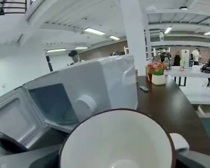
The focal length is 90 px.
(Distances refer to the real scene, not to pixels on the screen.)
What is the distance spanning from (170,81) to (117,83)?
0.718 meters

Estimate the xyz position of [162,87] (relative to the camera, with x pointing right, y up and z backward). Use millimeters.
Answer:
(413, -12, -582)

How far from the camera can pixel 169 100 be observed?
40.4 cm

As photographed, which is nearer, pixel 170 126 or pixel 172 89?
pixel 170 126

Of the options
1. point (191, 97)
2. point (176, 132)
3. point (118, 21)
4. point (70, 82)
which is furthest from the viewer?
point (118, 21)

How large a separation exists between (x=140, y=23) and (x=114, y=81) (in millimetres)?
1112

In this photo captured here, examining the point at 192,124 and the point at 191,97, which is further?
the point at 191,97

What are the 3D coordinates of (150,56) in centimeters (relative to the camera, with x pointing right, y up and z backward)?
(56.0, 36.5, -108.7)

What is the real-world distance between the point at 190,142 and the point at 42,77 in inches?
18.70

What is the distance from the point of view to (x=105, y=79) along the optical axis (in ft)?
0.441

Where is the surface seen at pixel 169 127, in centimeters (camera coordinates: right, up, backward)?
(22.1, -14.0, -23.7)

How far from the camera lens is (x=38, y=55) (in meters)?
3.341

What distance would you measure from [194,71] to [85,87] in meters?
1.488

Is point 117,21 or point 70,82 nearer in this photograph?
point 70,82

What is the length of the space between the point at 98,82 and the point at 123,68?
0.331 ft

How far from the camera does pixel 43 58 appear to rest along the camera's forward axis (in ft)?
11.630

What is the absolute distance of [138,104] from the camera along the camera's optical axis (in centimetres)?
44.3

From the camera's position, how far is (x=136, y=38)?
1018 mm

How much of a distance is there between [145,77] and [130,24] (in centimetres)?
66.4

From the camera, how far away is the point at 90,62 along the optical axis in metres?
0.138

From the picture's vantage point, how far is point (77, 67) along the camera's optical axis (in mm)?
147

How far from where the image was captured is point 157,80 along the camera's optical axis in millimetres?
655

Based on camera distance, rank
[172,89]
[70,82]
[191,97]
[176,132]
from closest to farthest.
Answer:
[70,82] → [176,132] → [172,89] → [191,97]
